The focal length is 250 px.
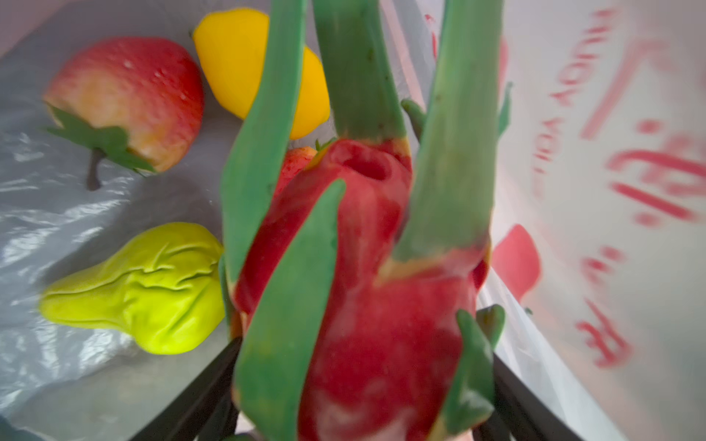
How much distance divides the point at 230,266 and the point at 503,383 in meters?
0.09

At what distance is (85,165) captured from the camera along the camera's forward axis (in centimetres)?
13.9

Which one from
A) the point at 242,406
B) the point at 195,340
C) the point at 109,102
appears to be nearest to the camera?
the point at 242,406

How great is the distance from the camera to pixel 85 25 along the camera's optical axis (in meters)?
0.13

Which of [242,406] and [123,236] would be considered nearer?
[242,406]

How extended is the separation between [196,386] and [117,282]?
0.326 feet

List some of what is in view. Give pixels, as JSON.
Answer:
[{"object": "bag", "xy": [611, 114]}]

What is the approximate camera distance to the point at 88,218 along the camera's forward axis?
0.469 ft

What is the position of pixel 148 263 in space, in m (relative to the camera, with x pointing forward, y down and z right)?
(0.129, 0.024, -0.106)

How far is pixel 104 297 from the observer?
0.13 m

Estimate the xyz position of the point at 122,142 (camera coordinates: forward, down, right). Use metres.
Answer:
(0.120, -0.033, -0.111)

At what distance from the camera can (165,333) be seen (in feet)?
0.43

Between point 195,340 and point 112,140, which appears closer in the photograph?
point 112,140

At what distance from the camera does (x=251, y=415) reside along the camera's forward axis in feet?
0.21

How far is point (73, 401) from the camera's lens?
150 mm

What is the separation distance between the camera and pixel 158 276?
5.15 inches

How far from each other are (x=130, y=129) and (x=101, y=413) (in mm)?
173

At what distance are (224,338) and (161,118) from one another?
150 millimetres
